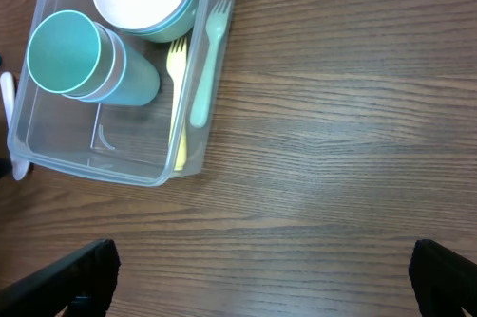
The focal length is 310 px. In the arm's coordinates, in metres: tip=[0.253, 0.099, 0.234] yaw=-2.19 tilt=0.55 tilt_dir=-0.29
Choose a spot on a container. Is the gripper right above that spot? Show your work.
Container: at (98, 141)
Spot straight below the gripper: (305, 197)
Offset right in the picture ≈ -0.265 m
Offset up in the picture ≈ 0.064 m
Picture right, in the arm's axes = (cos(yaw), sin(yaw)) = (cos(-2.19), sin(-2.19)) = (-0.580, -0.814)
Picture up, in the arm's axes = (-sin(yaw), cos(yaw)) = (0.814, -0.580)
Move = offset right · picture right + offset up · picture up = -0.265 · (-0.580, -0.814) + 0.064 · (0.814, -0.580) = (0.206, 0.179) m
Target = tip + move = (0.253, 0.099) + (0.206, 0.179) = (0.459, 0.278) m
Length of the move = √(0.206² + 0.179²) = 0.273 m
Lined up (within 0.02 m)? 0.273 ≥ 0.02, so no
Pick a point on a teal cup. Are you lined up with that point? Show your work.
Teal cup: at (68, 52)
Spot straight below the gripper: (305, 197)
Offset right in the picture ≈ -0.229 m
Offset up in the picture ≈ 0.145 m
Picture right, in the arm's axes = (cos(yaw), sin(yaw)) = (cos(-2.19), sin(-2.19)) = (-0.580, -0.814)
Picture up, in the arm's axes = (-sin(yaw), cos(yaw)) = (0.814, -0.580)
Move = offset right · picture right + offset up · picture up = -0.229 · (-0.580, -0.814) + 0.145 · (0.814, -0.580) = (0.251, 0.102) m
Target = tip + move = (0.253, 0.099) + (0.251, 0.102) = (0.504, 0.201) m
Length of the move = √(0.251² + 0.102²) = 0.271 m
Lined up (within 0.02 m)? 0.271 ≥ 0.02, so no
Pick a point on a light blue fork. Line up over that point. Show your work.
Light blue fork: at (219, 16)
Spot straight below the gripper: (305, 197)
Offset right in the picture ≈ -0.084 m
Offset up in the picture ≈ 0.187 m
Picture right, in the arm's axes = (cos(yaw), sin(yaw)) = (cos(-2.19), sin(-2.19)) = (-0.580, -0.814)
Picture up, in the arm's axes = (-sin(yaw), cos(yaw)) = (0.814, -0.580)
Move = offset right · picture right + offset up · picture up = -0.084 · (-0.580, -0.814) + 0.187 · (0.814, -0.580) = (0.201, -0.040) m
Target = tip + move = (0.253, 0.099) + (0.201, -0.040) = (0.454, 0.059) m
Length of the move = √(0.201² + (-0.040)²) = 0.205 m
Lined up already (within 0.02 m)? 0.205 ≥ 0.02, so no
